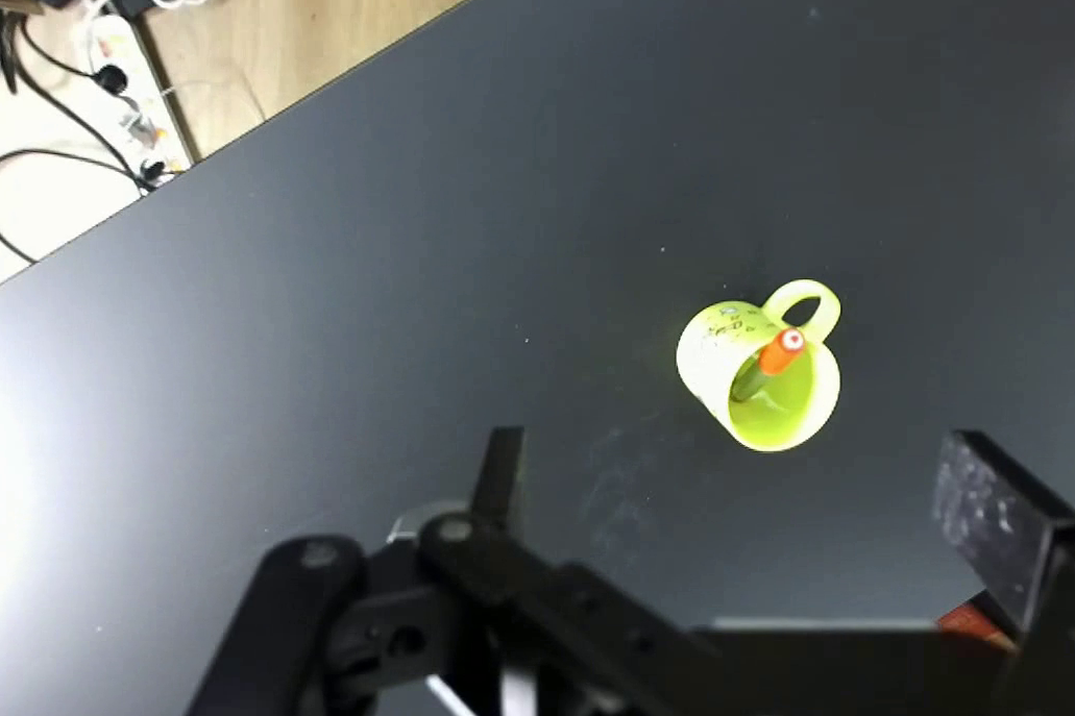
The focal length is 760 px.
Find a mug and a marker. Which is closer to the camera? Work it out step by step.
Mug: at (718, 349), depth ≈ 53.7 cm
Marker: at (783, 351), depth ≈ 48.3 cm
Compare the depths: 48.3 < 53.7
Closer: marker
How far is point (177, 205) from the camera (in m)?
0.484
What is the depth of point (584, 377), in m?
0.587
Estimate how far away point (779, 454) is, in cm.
65.4
